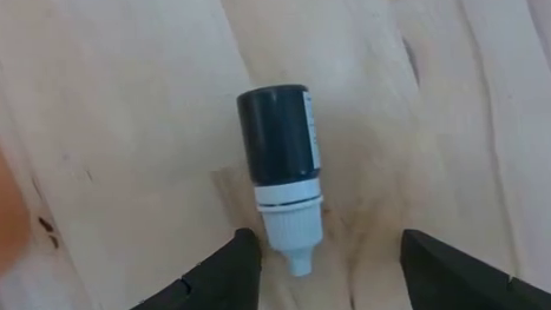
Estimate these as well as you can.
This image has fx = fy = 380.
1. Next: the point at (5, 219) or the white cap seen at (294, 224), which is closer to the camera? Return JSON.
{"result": "white cap seen at (294, 224)"}
